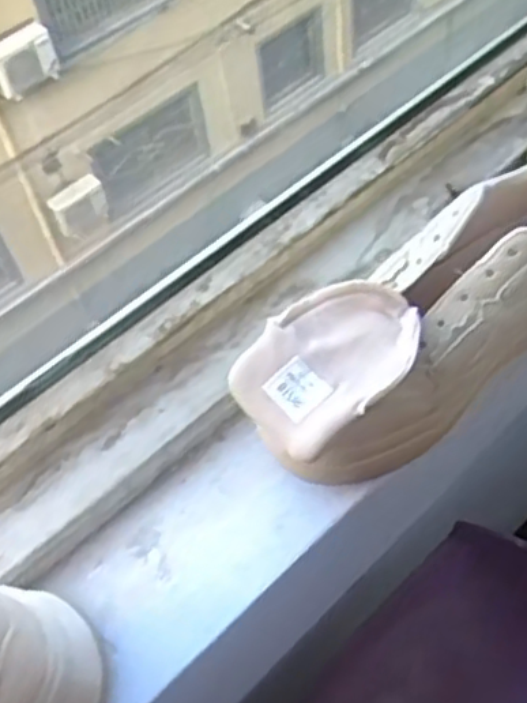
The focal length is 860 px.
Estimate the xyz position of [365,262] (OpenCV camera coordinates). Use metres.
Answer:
(0.065, -0.056, 0.541)

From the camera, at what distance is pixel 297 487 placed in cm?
47.2

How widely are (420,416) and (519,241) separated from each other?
0.341 ft

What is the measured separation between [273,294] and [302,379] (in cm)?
10.6

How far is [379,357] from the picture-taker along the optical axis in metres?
0.435

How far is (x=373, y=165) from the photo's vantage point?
56.4 cm

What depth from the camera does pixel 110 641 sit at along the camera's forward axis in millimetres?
438

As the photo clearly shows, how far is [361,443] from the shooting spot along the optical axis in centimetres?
44.9

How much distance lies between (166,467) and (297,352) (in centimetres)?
10.6

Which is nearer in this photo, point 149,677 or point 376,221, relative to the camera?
point 149,677

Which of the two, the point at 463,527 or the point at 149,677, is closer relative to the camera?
the point at 149,677

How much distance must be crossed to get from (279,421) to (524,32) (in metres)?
0.390

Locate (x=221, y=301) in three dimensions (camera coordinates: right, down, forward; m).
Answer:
(-0.025, -0.030, 0.517)

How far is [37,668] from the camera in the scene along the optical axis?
0.376 metres

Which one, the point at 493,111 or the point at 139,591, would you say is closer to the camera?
the point at 139,591

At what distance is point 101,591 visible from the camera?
1.490ft

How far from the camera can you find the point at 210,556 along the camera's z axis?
1.515ft

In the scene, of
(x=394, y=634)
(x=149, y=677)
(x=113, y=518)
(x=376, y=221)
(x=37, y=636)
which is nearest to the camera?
(x=37, y=636)

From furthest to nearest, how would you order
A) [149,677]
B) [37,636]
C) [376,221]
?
[376,221] > [149,677] > [37,636]

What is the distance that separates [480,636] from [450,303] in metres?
0.418

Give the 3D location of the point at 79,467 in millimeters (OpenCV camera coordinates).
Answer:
(-99, 63, 474)

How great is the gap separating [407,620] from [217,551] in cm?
38.0

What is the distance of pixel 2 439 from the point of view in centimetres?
46.7
